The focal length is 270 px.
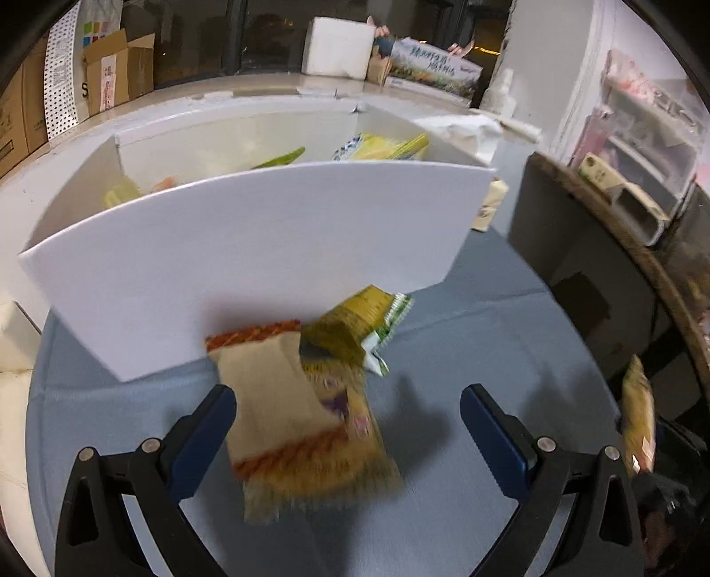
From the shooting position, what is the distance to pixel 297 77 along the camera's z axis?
44.4 centimetres

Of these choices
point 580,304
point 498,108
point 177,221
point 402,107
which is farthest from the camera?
point 580,304

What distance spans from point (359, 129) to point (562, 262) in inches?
44.95

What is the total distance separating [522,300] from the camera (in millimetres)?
258

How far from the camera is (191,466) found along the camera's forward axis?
65 mm

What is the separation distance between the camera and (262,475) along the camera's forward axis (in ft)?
0.352

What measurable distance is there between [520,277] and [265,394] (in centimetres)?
30.6

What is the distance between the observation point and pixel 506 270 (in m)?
0.287

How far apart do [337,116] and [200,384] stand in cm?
30.6

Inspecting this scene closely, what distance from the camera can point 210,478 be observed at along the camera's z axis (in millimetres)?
118

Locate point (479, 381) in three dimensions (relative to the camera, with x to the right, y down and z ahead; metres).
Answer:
(0.099, 0.057, 0.188)

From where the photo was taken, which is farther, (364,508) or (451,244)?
(451,244)

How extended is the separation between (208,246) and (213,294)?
0.101 ft

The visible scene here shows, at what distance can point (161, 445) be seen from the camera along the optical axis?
0.062m

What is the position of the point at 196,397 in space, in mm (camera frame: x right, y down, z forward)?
(-97, 57, 147)

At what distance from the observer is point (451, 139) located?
0.267 m

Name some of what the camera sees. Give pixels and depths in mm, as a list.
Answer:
- green-gold packet (355, 323): 165 mm
- white box (266, 257): 126 mm
- yellow pack (350, 452): 126 mm

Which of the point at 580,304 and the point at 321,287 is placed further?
the point at 580,304
